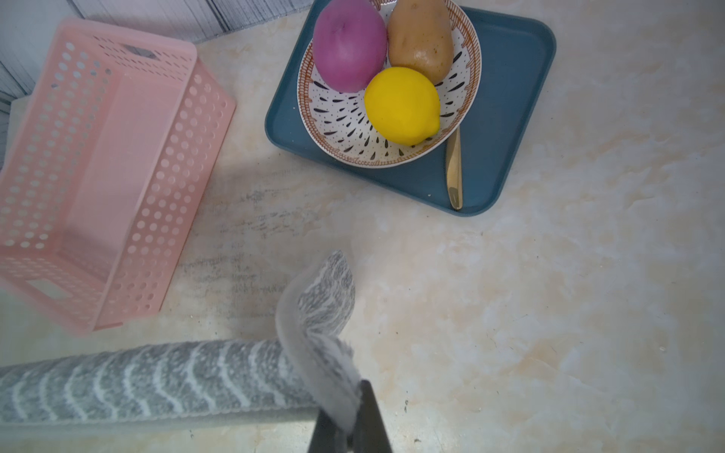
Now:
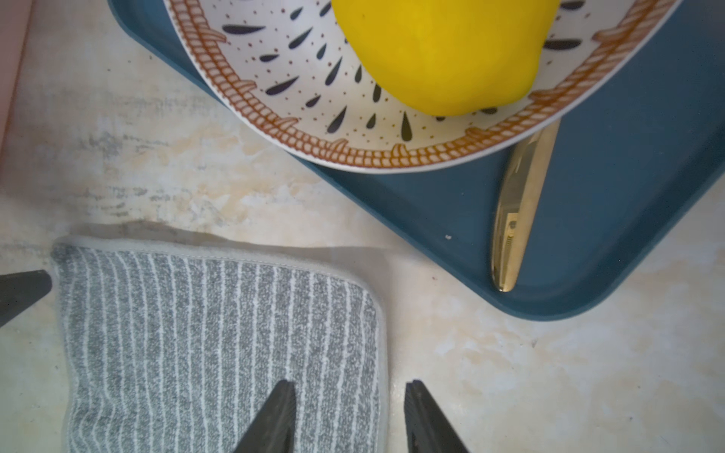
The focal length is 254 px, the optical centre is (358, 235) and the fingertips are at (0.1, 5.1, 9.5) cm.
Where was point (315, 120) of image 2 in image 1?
[364, 157]
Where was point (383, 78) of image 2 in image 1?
[390, 134]
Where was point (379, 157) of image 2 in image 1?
[393, 161]
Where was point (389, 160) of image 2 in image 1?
[397, 160]
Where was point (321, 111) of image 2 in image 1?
[365, 155]
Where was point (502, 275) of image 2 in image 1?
[456, 202]
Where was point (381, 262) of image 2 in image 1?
[401, 215]
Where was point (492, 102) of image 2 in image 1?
[428, 135]
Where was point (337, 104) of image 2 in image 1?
[371, 152]
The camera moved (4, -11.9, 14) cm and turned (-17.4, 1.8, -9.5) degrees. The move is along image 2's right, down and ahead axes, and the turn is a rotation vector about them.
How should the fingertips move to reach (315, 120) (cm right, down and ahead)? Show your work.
In image 1: (364, 157)
Lens distortion: small
With the camera's turn undone = (364, 157) rotated by (17.4, -1.8, 9.5) degrees = (378, 63)
Shift in x = 378 - 315 = 63 px
Pixels from centre = 378 - 358 = 20 px
Depth = (focal length × move right - pixels from centre × move ahead) / shift = (254 × 4 - 20 × 14) / 63 = (1016 - 280) / 63 = 736 / 63 = 11.7 cm
Right of the camera ≈ -2.0 cm
Down from the camera ≈ -4.9 cm
Offset = (right, down, depth) - fingertips = (-2.0, -4.9, 11.7) - (0.1, 5.1, 9.5) = (-2.1, -10.0, 2.2) cm
Between the fingers? no
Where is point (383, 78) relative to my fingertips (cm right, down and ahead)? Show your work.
In image 1: (390, 134)
Lens distortion: small, but non-square pixels can throw off triangulation
Depth by eye ≈ 9.6 cm
Right of the camera ≈ 0.9 cm
Down from the camera ≈ -5.6 cm
Offset = (right, down, depth) - fingertips = (0.9, -5.6, 9.6) - (0.1, 5.1, 9.5) = (0.8, -10.7, 0.1) cm
Between the fingers? no
